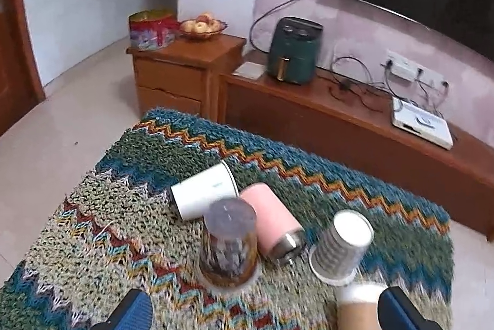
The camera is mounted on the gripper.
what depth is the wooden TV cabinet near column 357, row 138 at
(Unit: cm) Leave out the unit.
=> 126
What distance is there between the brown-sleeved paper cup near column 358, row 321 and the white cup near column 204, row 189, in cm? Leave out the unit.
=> 26
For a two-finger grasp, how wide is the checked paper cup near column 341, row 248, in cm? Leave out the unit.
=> 6
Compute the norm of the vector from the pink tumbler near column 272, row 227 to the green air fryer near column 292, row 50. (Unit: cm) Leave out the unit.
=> 106
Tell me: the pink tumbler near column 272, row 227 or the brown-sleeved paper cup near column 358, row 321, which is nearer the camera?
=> brown-sleeved paper cup
